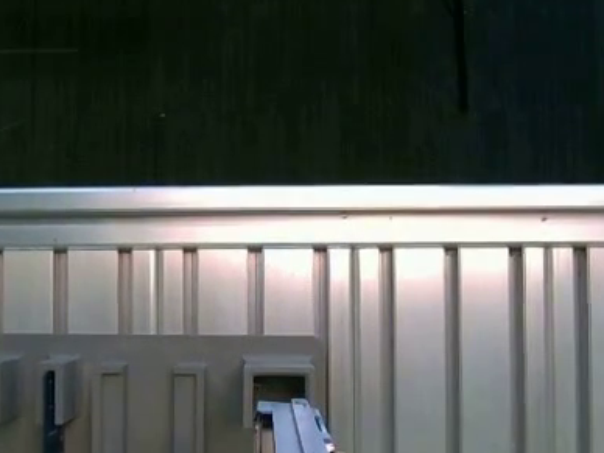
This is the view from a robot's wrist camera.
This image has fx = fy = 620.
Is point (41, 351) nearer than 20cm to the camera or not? no
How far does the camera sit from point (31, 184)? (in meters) roughly 1.172m
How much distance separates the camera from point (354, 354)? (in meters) roughly 0.371m
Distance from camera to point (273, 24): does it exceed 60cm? yes
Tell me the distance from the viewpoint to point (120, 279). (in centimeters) roughly 36.7cm
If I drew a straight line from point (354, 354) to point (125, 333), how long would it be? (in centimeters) roughly 13.9cm
